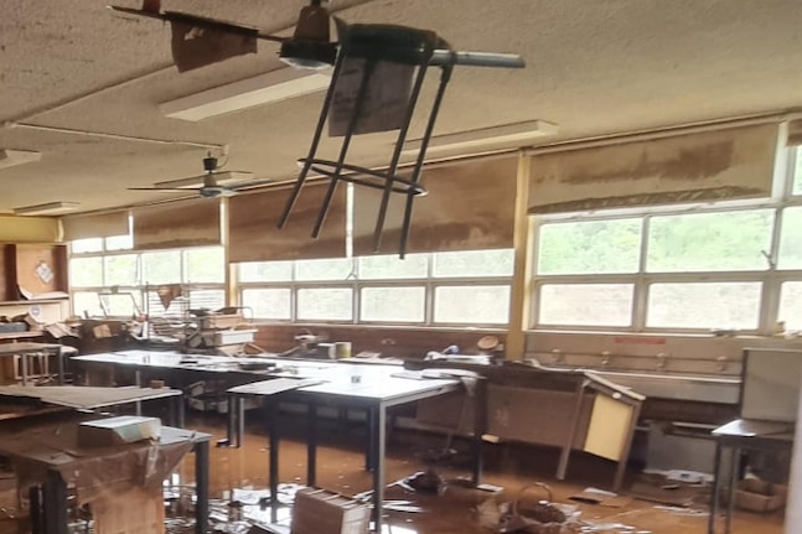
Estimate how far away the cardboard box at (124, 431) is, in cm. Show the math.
Edges: (77, 435), (161, 426)
Actual size ≈ 37.6 cm
Apparent size = √((161 - 77)² + (435 - 426)²) = 84 px
Focal length ≈ 620 px
Distance from the camera = focal length × actual size / apparent size = 620 × 37.6 / 84 = 277.5 cm
